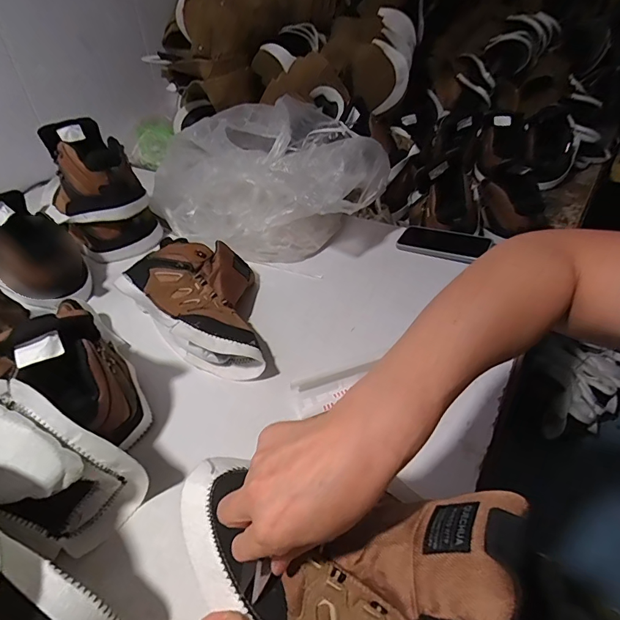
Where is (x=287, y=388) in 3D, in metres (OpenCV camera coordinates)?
(-0.028, 0.100, 0.526)

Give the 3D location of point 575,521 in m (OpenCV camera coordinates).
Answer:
(0.725, 0.578, 1.129)

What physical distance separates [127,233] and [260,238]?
0.866 ft

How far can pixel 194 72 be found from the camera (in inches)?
39.11

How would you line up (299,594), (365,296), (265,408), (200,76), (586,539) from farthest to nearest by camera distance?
(586,539) > (200,76) > (365,296) > (265,408) > (299,594)

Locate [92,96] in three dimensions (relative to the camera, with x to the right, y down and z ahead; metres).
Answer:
(-0.613, -0.602, 1.164)

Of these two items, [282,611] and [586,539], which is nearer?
[282,611]

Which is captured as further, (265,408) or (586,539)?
(586,539)

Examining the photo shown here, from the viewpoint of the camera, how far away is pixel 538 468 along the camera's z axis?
126.2 centimetres

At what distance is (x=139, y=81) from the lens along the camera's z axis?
4.087 feet

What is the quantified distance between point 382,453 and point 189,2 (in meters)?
1.254

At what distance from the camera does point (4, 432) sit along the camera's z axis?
1.110 feet

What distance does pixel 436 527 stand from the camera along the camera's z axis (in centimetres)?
25.0

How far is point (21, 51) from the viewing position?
1.037 meters

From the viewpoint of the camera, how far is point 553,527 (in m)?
1.129

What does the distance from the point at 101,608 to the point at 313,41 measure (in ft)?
4.243

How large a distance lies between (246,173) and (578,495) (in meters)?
1.267

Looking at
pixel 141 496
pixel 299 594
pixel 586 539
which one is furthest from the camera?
pixel 586 539

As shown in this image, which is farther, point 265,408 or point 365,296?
point 365,296

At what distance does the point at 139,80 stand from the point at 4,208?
813mm

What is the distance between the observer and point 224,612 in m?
0.283

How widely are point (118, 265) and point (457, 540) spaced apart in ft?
2.397

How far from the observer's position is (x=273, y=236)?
2.325 ft
